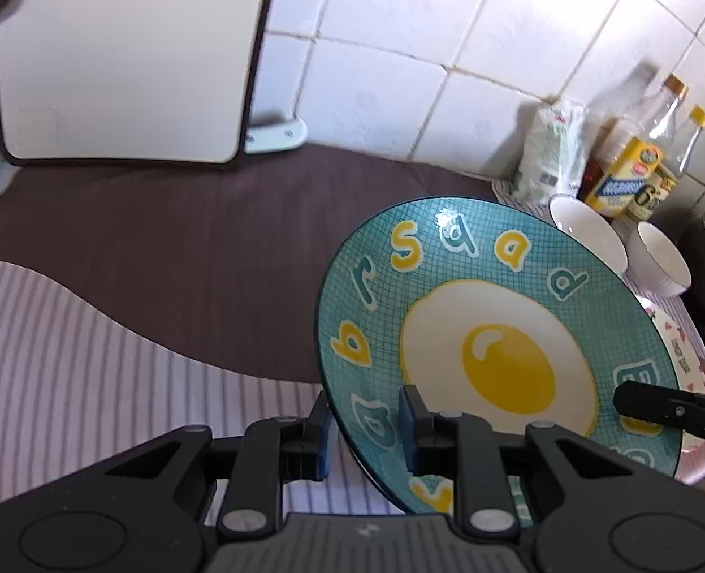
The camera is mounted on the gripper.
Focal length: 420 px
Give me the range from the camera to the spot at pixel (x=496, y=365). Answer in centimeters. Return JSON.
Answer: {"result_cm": 19.0}
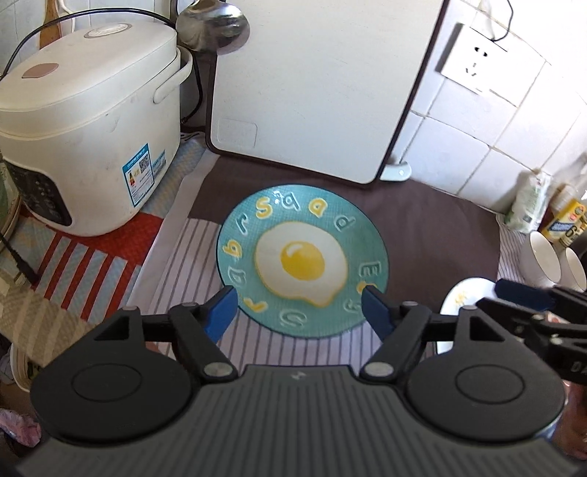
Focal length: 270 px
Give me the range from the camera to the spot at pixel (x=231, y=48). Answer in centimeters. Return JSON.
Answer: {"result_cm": 29.5}
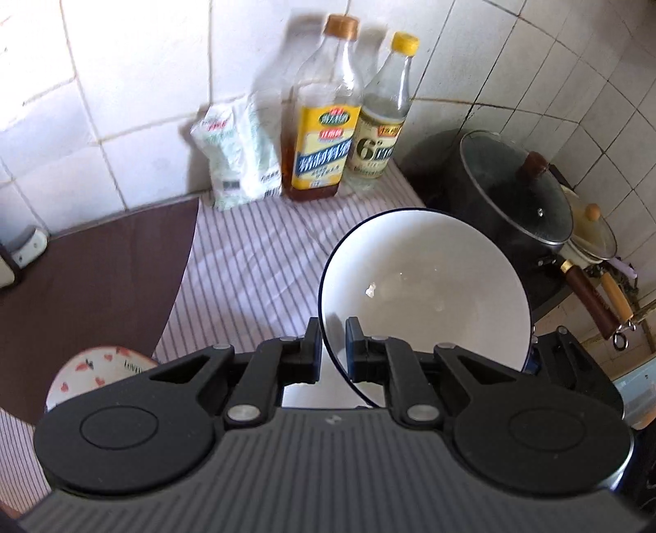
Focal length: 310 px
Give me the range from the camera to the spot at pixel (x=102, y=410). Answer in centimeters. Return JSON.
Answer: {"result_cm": 5.0}
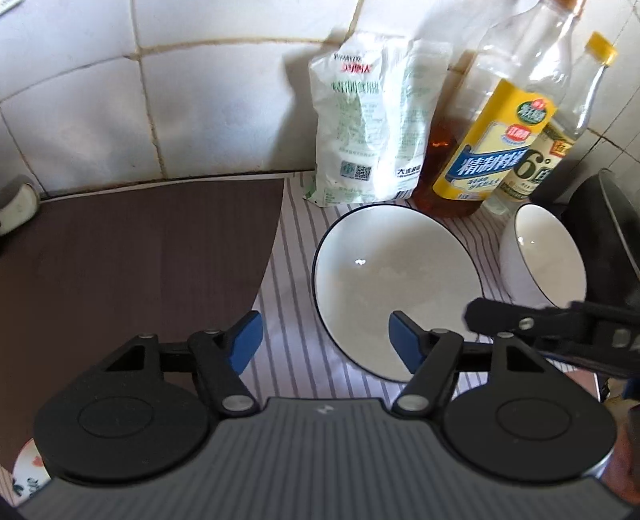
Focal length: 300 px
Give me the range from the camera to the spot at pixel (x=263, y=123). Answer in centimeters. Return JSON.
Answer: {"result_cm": 23.5}
